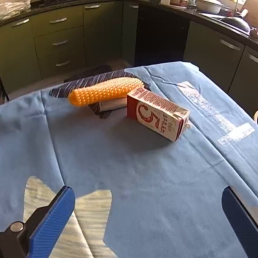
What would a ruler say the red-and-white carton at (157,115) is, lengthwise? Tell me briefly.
0.120m.
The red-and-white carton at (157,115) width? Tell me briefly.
About 0.062m.
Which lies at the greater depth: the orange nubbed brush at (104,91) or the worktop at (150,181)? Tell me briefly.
The farther one is the orange nubbed brush.
